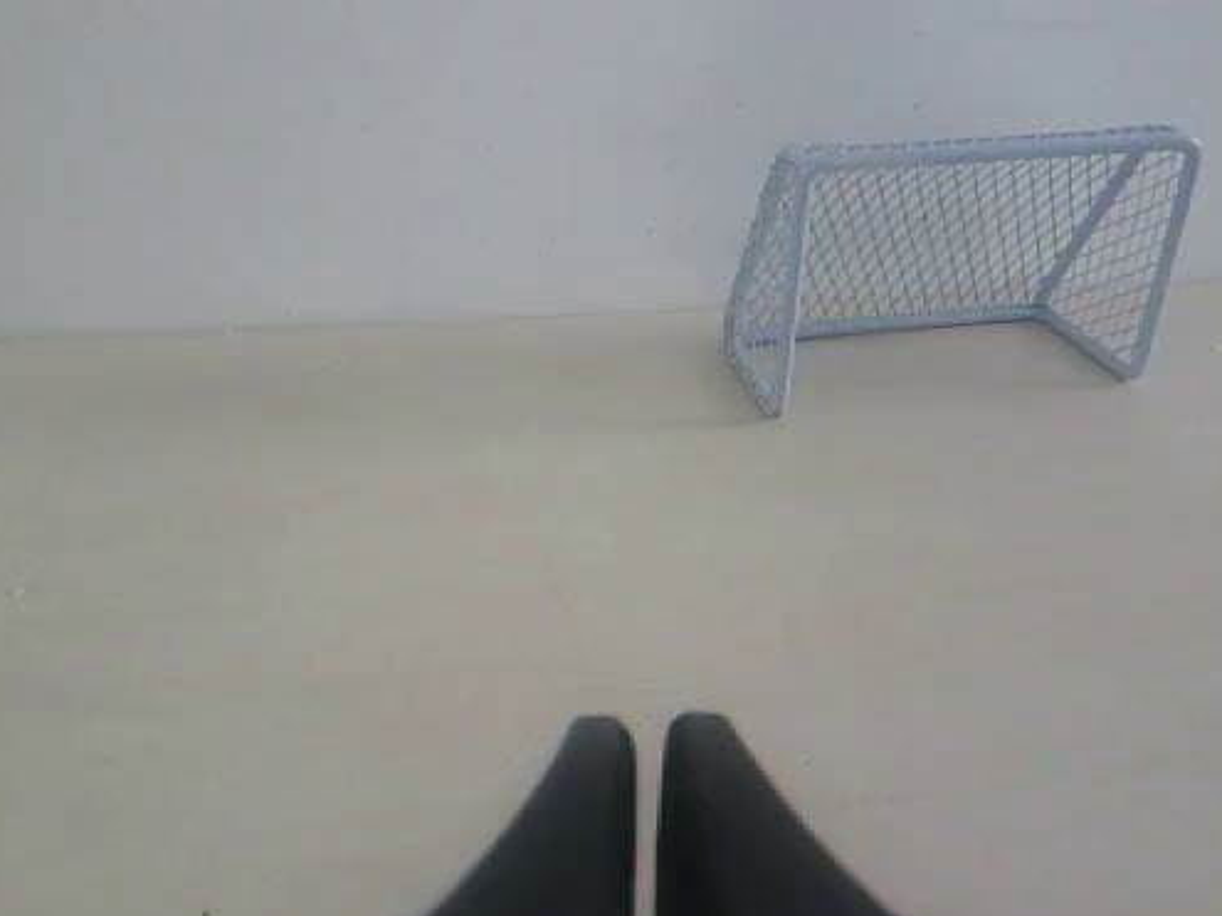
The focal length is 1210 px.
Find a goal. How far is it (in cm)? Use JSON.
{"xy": [966, 248], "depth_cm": 68.1}
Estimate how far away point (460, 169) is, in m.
0.651
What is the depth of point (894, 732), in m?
0.404
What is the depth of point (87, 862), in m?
0.362
